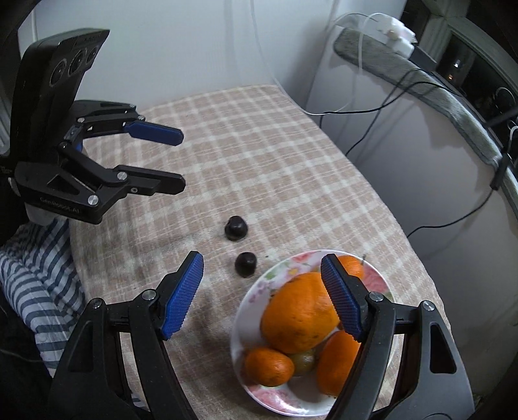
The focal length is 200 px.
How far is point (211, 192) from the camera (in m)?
0.25
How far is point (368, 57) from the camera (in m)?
0.29
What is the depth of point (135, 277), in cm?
17.7
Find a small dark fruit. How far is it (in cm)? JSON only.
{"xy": [245, 264], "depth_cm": 19.0}
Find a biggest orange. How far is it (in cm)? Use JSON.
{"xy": [299, 317], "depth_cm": 11.9}
